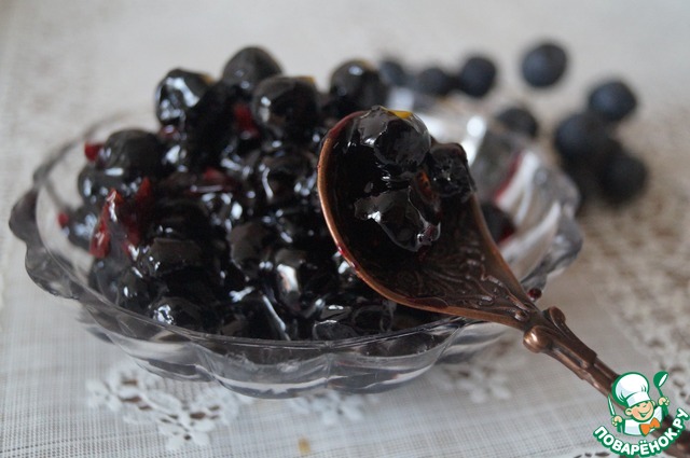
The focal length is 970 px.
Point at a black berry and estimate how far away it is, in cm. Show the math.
Location: (357, 87)
Edge pixels: (331, 94), (382, 81)
Span in pixels = √((382 - 331)² + (94 - 81)²) = 53 px
Physical span ≈ 1.1 cm
Depth = focal length × physical span / span in pixels = 970 × 1.1 / 53 = 20.1 cm
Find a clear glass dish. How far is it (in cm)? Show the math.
Location: (307, 358)
Edge pixels: (44, 289), (579, 246)
Span in pixels = √((579 - 44)² + (289 - 246)²) = 537 px
Physical span ≈ 10.2 cm
Depth = focal length × physical span / span in pixels = 970 × 10.2 / 537 = 18.4 cm
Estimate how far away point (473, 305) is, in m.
0.178
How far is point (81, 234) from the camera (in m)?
0.210
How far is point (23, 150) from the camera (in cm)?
27.1
